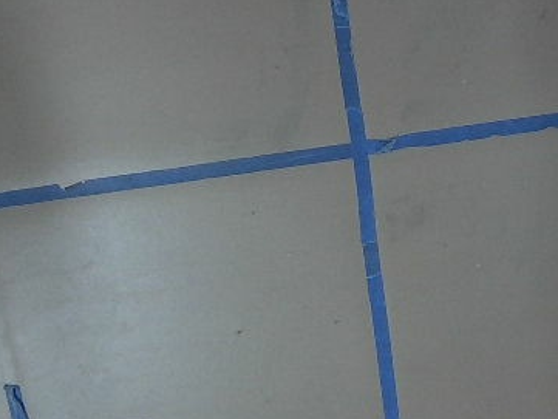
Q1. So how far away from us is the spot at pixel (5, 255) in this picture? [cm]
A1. About 47 cm

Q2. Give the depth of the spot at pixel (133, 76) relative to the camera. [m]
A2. About 0.45 m

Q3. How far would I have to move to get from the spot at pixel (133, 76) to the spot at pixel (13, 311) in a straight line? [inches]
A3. About 7 in

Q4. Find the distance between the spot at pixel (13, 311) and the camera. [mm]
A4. About 479 mm

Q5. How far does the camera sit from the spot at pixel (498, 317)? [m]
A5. About 0.48 m

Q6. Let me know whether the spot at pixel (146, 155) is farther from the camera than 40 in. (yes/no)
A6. No

